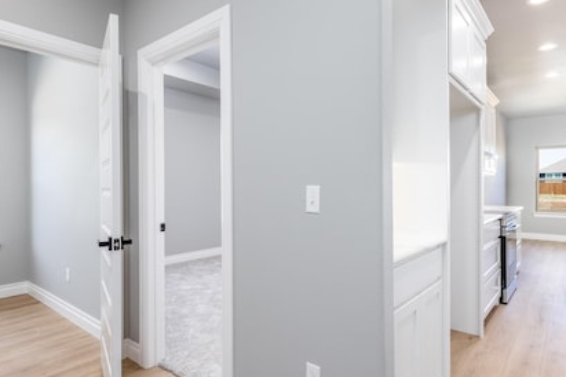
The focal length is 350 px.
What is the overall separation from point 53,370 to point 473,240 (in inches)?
130

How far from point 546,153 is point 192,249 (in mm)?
7821

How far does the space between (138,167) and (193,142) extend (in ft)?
11.3

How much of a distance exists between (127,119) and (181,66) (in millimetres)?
2548

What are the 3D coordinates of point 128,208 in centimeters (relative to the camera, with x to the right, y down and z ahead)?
(-111, 15, 267)

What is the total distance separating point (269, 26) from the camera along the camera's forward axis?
5.68 ft

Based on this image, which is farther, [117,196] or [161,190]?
[161,190]

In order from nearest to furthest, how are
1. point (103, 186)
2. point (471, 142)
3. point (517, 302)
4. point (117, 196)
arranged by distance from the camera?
point (117, 196) < point (103, 186) < point (471, 142) < point (517, 302)

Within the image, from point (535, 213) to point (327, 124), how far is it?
8.33 metres

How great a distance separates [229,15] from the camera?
1930 millimetres

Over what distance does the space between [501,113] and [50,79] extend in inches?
316

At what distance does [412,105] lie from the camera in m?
2.34

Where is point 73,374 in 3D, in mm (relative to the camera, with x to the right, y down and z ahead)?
(-1391, 1256, 2477)

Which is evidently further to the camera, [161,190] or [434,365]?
[161,190]

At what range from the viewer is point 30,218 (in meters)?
4.28

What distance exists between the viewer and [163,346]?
2.63 m

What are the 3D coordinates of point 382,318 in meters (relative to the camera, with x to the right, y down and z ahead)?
(0.39, 0.50, 1.33)

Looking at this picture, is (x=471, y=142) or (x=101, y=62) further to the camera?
(x=471, y=142)

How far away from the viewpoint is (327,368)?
1.50 meters

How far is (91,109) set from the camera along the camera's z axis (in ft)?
10.4

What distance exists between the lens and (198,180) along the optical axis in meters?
6.01

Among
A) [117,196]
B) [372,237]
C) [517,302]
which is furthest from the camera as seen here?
[517,302]

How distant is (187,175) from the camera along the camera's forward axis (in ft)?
19.3
